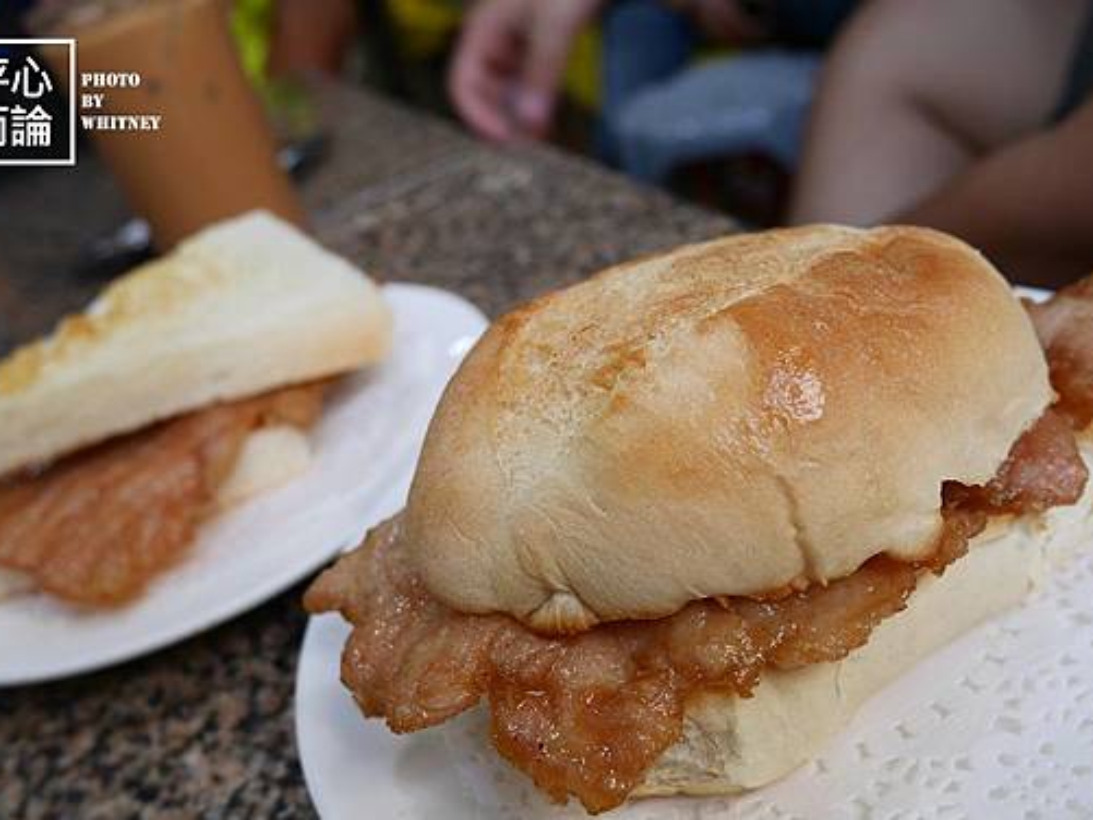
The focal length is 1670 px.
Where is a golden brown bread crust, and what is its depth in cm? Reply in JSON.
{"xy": [721, 426], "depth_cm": 26.1}
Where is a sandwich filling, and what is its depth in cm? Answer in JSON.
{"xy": [718, 640], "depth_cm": 26.6}
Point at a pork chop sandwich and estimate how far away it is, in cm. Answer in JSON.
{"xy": [738, 502], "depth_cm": 26.1}
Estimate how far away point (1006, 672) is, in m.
0.282
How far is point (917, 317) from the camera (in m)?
0.273
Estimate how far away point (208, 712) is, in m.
0.348
